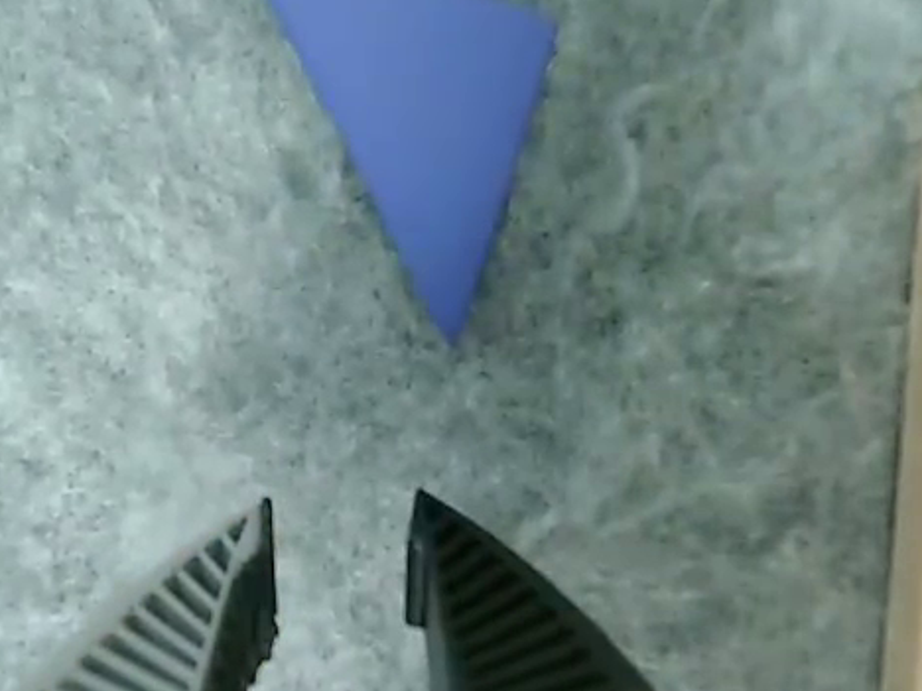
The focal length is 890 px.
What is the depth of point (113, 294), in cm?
13.4
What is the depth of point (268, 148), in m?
0.13
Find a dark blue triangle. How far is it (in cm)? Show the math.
Position in the image: (418, 97)
Endpoints: (347, 145), (555, 41)
Size in the image = √((555 − 347)² + (145 − 41)²) = 233 px
Physical size ≈ 3.1 cm
Depth = focal length × physical size ÷ size in the image = 890 × 3.1 ÷ 233 = 11.8 cm
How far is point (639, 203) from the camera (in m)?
0.13
